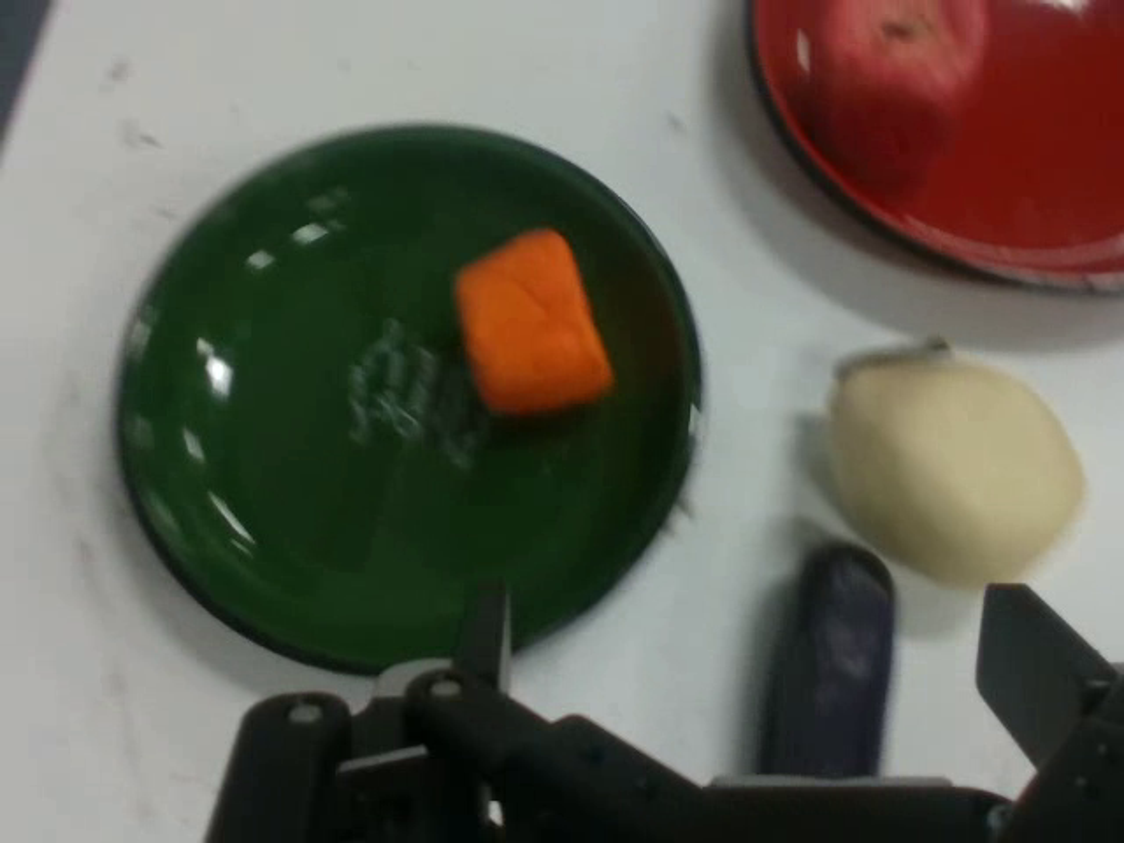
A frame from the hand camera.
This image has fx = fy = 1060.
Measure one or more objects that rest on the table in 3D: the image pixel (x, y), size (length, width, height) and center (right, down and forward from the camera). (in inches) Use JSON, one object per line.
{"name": "pale yellow fruit", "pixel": [958, 471], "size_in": [3.3, 2.5, 2.4], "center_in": [5.1, 0.7, 15.0]}

